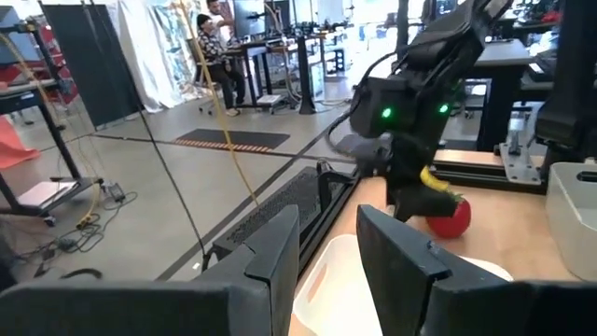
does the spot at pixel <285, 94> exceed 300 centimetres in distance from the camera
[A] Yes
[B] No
A
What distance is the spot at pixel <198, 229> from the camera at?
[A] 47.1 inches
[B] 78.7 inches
B
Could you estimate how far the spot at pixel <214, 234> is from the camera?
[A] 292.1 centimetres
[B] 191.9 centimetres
B
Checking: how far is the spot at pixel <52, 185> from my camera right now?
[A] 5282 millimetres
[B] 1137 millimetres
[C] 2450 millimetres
C
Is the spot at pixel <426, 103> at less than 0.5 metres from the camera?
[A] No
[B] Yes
B
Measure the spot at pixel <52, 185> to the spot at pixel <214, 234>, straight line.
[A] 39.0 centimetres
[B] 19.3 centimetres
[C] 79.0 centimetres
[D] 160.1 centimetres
D
